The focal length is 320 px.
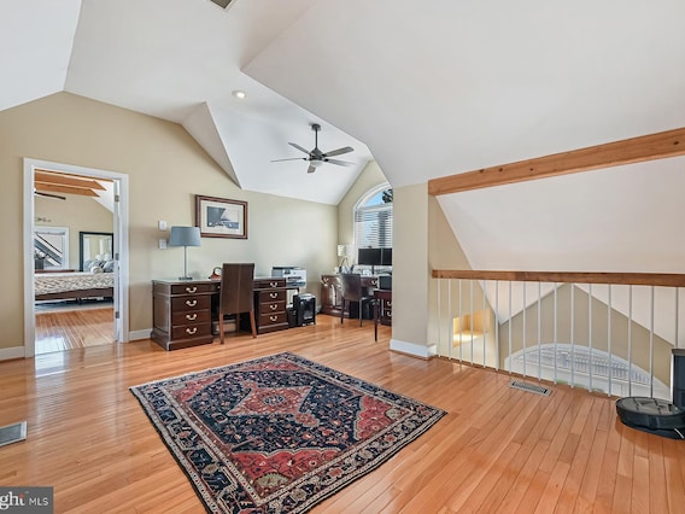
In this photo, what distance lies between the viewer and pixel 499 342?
494 cm

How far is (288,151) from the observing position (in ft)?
16.8

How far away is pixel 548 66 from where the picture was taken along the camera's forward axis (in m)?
2.09

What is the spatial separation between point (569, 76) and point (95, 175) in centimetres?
493

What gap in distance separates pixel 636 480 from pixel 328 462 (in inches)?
59.5

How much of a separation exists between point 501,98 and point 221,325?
3.90 meters

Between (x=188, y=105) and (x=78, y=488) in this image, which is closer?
(x=78, y=488)

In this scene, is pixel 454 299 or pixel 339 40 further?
pixel 454 299

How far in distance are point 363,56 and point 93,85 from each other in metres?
3.14

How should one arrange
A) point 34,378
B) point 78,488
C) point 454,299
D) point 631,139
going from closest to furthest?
point 78,488
point 631,139
point 34,378
point 454,299

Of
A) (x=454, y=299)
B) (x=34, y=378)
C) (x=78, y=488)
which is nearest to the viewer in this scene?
(x=78, y=488)

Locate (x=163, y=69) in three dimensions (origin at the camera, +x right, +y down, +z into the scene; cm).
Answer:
(-181, -191, 336)

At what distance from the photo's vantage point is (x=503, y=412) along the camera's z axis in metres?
2.23

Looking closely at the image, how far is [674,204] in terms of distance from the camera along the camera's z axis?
2.43m

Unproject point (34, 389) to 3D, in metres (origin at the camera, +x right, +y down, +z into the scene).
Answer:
(-2.52, 1.08, 2.75)

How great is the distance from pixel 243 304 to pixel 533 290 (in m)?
3.86

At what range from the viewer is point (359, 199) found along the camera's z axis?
640cm

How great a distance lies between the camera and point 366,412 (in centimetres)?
227

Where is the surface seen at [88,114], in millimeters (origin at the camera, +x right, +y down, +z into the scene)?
(-3027, -1710, 3991)

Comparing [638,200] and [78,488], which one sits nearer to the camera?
[78,488]

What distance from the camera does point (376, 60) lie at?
8.29ft

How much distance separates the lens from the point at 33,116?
3.67 meters

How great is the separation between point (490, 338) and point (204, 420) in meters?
4.28
